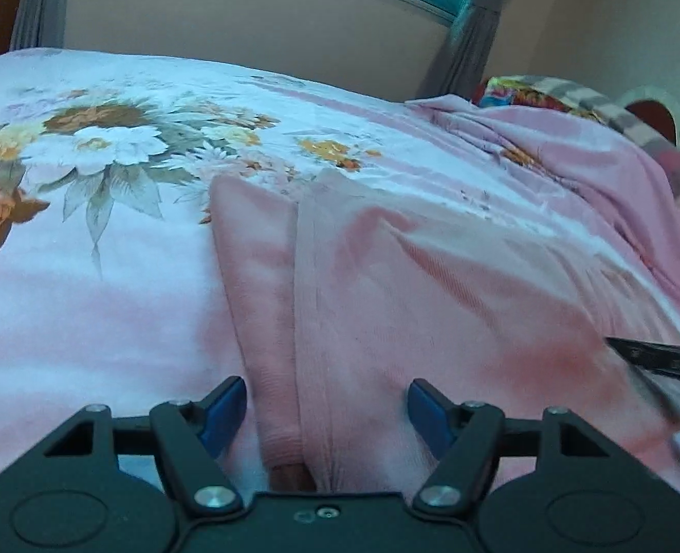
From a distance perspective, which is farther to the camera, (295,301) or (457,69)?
(457,69)

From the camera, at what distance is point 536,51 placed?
1.41m

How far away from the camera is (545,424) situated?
82 millimetres

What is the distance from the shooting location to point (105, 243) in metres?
0.17

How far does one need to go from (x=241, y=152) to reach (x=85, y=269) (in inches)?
7.63

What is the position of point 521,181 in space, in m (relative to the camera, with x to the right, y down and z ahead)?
(0.313, -0.166, 0.591)

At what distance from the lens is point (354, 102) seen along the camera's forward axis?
643 mm

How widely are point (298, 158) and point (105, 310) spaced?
0.24 meters

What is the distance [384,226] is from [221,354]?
0.13 m

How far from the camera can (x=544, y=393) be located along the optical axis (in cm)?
16.3

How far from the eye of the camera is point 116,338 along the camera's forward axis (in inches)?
5.28

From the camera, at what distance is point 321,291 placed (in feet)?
0.56

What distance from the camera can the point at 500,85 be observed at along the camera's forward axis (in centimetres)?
81.3

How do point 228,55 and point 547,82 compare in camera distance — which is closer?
point 547,82

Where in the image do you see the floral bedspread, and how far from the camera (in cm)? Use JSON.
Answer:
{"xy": [81, 163], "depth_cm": 22.6}

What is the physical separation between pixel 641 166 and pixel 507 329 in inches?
25.55

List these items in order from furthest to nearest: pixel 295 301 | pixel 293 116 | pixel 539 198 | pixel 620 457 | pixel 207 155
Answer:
pixel 539 198 > pixel 293 116 > pixel 207 155 > pixel 295 301 > pixel 620 457

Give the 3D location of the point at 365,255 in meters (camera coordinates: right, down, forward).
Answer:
(0.013, -0.011, 0.204)
